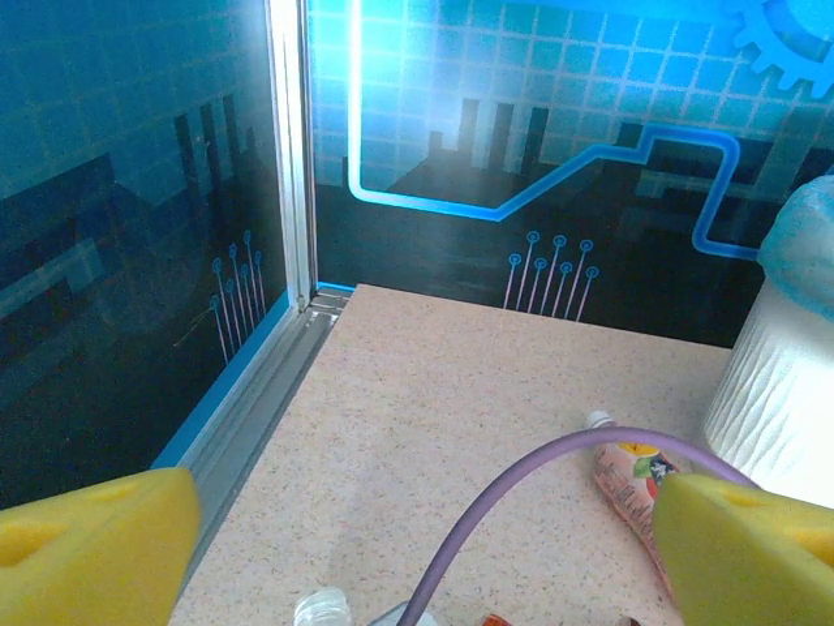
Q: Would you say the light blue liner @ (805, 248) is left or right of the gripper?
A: Right.
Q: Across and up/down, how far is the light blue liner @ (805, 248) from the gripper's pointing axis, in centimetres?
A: Right 28.9 centimetres and down 5.7 centimetres.
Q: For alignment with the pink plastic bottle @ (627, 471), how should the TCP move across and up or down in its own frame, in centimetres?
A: Right 19.2 centimetres and down 27.7 centimetres.
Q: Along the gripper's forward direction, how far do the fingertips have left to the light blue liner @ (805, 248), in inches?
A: 11.8 inches.
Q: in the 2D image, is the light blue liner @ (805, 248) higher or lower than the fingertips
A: Higher.
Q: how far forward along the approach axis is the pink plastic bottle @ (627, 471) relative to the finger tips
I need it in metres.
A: 0.292 metres.
